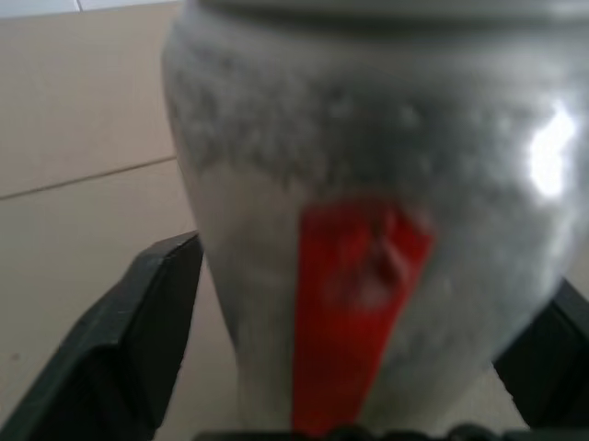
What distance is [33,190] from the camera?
0.191m

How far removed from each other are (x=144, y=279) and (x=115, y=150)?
175 mm

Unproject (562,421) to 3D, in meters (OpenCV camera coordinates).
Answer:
(0.056, 0.042, 0.074)

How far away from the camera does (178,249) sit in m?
0.081

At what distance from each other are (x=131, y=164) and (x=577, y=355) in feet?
0.680

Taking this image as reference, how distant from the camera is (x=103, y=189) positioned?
18.8 cm

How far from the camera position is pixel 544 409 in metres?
0.073

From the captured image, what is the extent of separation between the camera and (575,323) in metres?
0.064

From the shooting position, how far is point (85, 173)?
7.90 inches

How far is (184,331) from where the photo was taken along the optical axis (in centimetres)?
8.0

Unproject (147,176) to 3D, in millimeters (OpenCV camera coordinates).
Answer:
(-78, -24, 192)

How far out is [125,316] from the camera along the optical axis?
62 mm

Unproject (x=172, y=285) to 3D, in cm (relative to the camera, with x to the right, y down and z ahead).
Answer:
(-2.5, 1.3, 7.5)

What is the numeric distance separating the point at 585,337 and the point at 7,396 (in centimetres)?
14.7

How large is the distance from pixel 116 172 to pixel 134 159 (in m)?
0.012

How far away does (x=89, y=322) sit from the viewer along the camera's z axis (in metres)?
0.062

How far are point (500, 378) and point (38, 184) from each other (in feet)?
0.738

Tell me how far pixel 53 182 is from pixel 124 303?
6.64 inches
